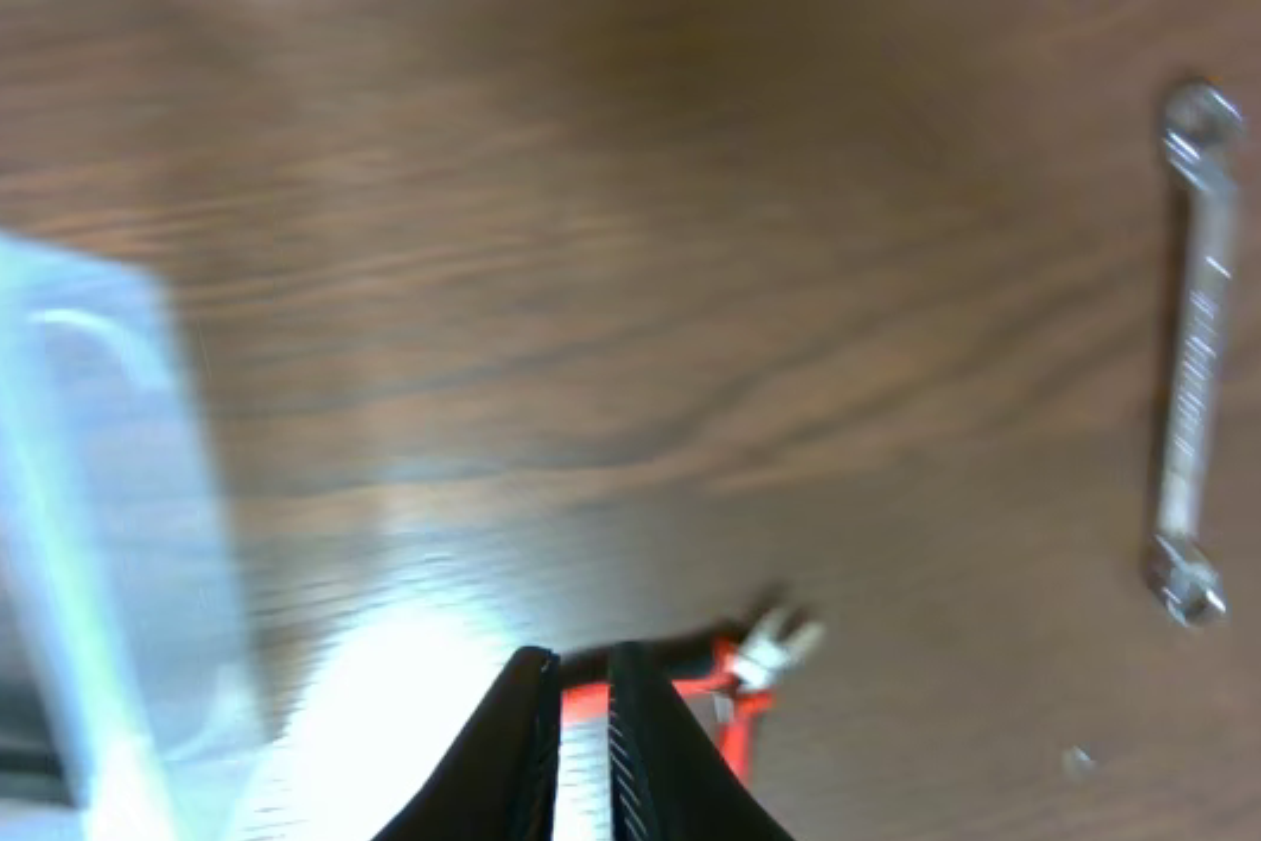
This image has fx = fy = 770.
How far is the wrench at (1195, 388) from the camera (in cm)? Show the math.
Actual size ≈ 17.4 cm
Endpoints: (1189, 623), (1205, 82)
Size in pixels = √((1205 - 1189)² + (623 - 82)²) = 541 px
Depth = focal length · actual size / size in pixels = 770 · 17.4 / 541 = 24.8 cm
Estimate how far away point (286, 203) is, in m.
0.23
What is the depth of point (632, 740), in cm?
7.1
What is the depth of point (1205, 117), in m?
0.23
